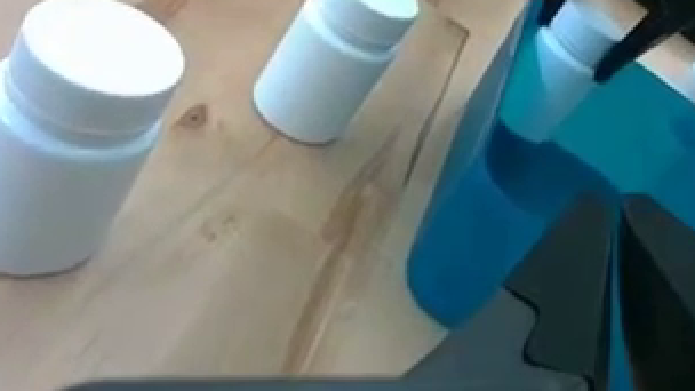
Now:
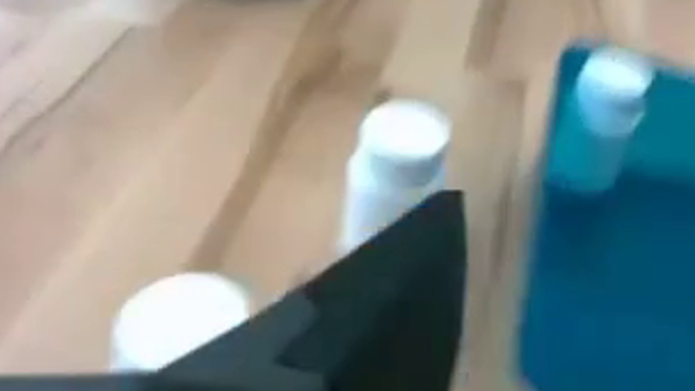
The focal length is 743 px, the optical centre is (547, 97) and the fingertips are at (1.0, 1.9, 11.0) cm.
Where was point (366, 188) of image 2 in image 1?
[315, 31]
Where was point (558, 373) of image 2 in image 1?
[440, 297]
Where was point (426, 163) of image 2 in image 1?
[394, 25]
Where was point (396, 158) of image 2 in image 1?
[364, 7]
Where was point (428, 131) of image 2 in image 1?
out of view
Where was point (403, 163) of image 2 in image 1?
[370, 15]
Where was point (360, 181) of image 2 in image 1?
[308, 22]
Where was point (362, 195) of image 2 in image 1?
[307, 38]
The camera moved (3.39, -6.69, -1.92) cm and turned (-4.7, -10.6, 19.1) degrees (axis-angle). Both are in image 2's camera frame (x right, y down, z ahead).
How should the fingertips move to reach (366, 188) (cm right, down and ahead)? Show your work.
In image 1: (315, 31)
Lens distortion: small
Corrected for the turn = (315, 31) rotated by (4.7, 10.6, -19.1) degrees = (438, 29)
Parallax in y = 29 - 188 = -159 px
Pixels from centre = 29 - 97 = -68 px
Depth = (focal length × move down - pixels from centre × move ahead) / parallax = (743 × (-6.69) - (-68) × (-1.92)) / (-159) = (-4970.67 - 130.56) / (-159) = -5101.23 / (-159) = 32.1 cm
Right of the camera = (x - centre x) × depth / focal length = (366 - 547) × 32.1 / 743 = -7.8 cm
Down from the camera = (y - centre y) × depth / focal length = (188 - 97) × 32.1 / 743 = 3.9 cm
From the fingertips = (right, down, depth) - fingertips = (-7.8, 3.9, 32.1) - (1.0, 1.9, 11.0) = (-8.8, 2.0, 21.1) cm
Would the fingertips close on that exact spot? no
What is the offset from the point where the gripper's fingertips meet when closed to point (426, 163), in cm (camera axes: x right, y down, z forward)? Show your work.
In image 1: (394, 25)
Lens distortion: small
Corrected for the turn = (394, 25) rotated by (4.7, 10.6, -19.1) degrees = (506, -3)
Parallax in y = -3 - 163 = -166 px
Pixels from centre = -3 - 97 = -100 px
Depth = (focal length × move down - pixels from centre × move ahead) / parallax = (743 × (-6.69) - (-100) × (-1.92)) / (-166) = (-4970.67 - 192) / (-166) = -5162.67 / (-166) = 31.1 cm
Right of the camera = (x - centre x) × depth / focal length = (426 - 547) × 31.1 / 743 = -5.1 cm
Down from the camera = (y - centre y) × depth / focal length = (163 - 97) × 31.1 / 743 = 2.8 cm
From the fingertips = (right, down, depth) - fingertips = (-5.1, 2.8, 31.1) - (1.0, 1.9, 11.0) = (-6.1, 0.9, 20.1) cm
Would the fingertips close on that exact spot? no
